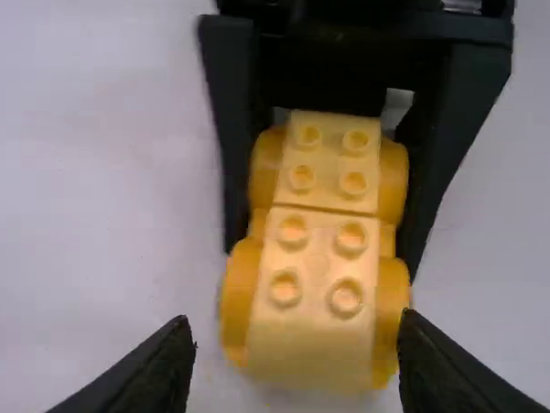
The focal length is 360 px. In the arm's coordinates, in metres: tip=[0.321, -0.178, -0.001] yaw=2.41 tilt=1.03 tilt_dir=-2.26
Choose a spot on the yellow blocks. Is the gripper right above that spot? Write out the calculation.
Yellow blocks: at (316, 299)
Spot straight below the gripper: (296, 338)
Gap right in the image ≈ 0.006 m
Gap up in the image ≈ 0.010 m
Image right, in the arm's axes = (cos(yaw), sin(yaw)) = (cos(2.41), sin(2.41)) = (-0.744, 0.668)
Image up, in the arm's axes = (-sin(yaw), cos(yaw)) = (-0.668, -0.744)
Move = gap right × image right + gap up × image up = 0.006 × (-0.744, 0.668) + 0.010 × (-0.668, -0.744) = (-0.011, -0.003) m
Target = tip + move = (0.321, -0.178) + (-0.011, -0.003) = (0.310, -0.181) m
Distance to move = √((-0.011)² + (-0.003)²) = 0.011 m
Lined up (within 0.02 m)? 0.011 < 0.02, so yes
